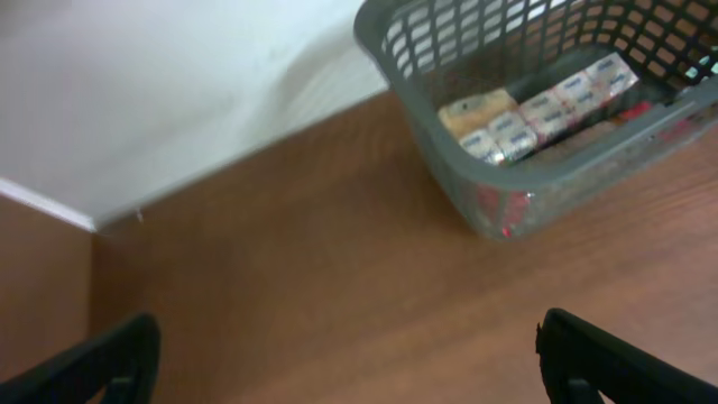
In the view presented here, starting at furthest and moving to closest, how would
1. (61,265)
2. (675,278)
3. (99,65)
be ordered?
(61,265) → (99,65) → (675,278)

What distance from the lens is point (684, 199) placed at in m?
0.50

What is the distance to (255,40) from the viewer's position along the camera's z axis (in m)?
0.55

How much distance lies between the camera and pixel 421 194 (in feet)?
1.98

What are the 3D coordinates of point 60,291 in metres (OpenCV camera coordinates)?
(-0.527, 0.156, 0.633)

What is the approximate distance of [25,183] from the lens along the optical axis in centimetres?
60.6

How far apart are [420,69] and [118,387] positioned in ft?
1.67

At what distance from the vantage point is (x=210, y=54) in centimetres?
53.9

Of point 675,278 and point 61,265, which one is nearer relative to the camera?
point 675,278

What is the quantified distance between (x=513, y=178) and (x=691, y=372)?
1.187ft

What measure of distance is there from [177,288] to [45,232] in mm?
262

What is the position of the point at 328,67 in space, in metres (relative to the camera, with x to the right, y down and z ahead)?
(-0.055, -0.233, 0.630)

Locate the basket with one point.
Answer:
(539, 184)

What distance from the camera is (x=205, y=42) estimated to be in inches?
20.52

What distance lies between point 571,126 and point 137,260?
782 mm

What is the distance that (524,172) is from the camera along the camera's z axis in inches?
11.01

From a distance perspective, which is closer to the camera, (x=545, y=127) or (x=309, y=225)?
(x=545, y=127)

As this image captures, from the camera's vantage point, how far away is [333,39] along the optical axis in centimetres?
58.9
